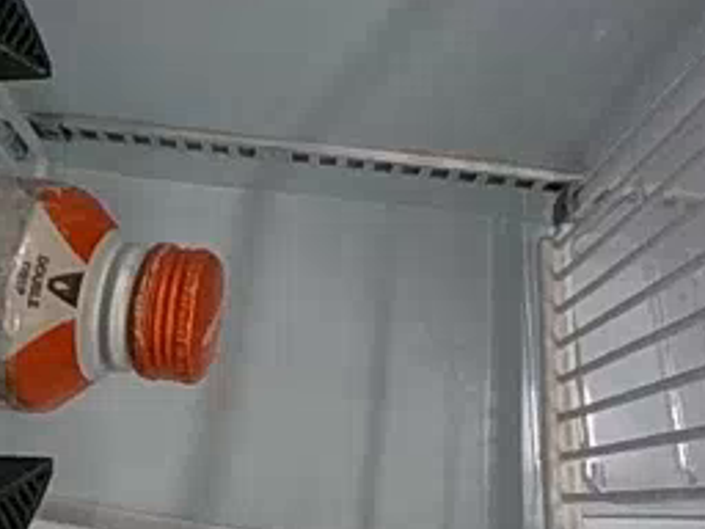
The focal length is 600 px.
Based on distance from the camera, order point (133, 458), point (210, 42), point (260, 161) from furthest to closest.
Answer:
point (260, 161) > point (133, 458) > point (210, 42)

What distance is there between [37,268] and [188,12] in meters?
0.13

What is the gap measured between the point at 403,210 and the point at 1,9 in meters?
0.23

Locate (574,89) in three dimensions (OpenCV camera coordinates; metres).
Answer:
(0.087, -0.070, 0.251)

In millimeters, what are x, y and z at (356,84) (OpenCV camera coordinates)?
(1, -77, 257)

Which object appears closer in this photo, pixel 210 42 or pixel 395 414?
pixel 210 42

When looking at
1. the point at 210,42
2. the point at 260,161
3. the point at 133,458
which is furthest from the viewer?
the point at 260,161

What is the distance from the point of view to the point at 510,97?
0.847ft

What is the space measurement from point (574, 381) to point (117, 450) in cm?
21.4

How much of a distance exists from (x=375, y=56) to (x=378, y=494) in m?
0.20

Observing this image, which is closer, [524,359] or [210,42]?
[210,42]

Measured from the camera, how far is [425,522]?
0.930ft

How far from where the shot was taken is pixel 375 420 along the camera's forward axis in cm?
29.8

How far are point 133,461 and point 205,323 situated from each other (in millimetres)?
161

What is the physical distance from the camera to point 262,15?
0.22 meters

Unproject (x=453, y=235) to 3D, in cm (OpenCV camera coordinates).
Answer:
(5.3, -1.6, 33.3)

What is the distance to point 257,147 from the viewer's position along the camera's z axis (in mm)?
303

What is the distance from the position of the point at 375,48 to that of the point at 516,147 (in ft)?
0.29

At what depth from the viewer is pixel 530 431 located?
303 millimetres

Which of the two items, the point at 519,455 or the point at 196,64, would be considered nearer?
the point at 196,64

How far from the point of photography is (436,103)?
10.44 inches

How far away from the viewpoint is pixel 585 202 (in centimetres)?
29.5

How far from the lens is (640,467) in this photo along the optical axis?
0.787ft
